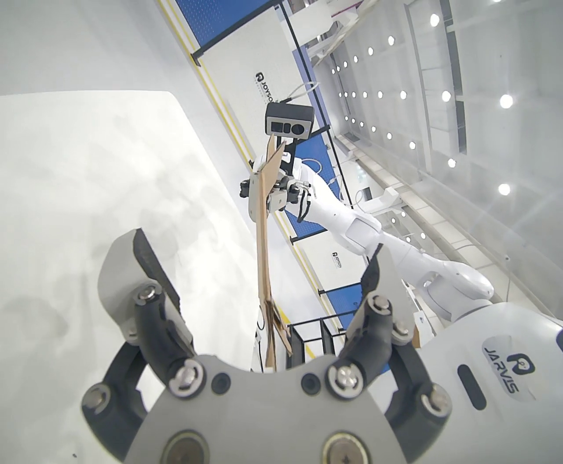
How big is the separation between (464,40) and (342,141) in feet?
10.530

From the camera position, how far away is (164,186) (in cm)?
39.6

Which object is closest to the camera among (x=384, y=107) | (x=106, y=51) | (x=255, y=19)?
(x=106, y=51)

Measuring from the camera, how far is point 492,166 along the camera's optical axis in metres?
3.105

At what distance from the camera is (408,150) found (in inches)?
187.92

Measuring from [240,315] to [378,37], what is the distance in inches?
238.23

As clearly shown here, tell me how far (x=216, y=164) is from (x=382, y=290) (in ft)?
7.052

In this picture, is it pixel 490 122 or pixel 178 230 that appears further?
pixel 490 122

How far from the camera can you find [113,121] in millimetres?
326

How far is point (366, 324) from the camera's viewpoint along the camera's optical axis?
7.6 cm

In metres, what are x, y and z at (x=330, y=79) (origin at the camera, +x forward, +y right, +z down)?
(5.271, 1.575, -4.037)

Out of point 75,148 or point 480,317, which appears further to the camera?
point 480,317

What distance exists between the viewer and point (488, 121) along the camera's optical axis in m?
2.870

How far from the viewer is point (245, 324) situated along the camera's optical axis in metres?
0.520

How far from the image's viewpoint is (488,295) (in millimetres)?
431

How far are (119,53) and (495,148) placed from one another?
15.613ft

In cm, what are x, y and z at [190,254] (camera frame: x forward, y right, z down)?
(40.7, -15.3, 3.7)

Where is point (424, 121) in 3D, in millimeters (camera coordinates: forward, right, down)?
(4014, 3095, -2268)

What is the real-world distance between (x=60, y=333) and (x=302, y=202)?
0.366 meters

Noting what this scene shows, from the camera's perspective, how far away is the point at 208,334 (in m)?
0.385

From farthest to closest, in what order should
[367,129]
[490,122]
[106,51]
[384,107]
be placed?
[367,129] → [384,107] → [490,122] → [106,51]

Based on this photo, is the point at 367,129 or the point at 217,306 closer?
the point at 217,306

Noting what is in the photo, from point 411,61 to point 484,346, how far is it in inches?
208.48
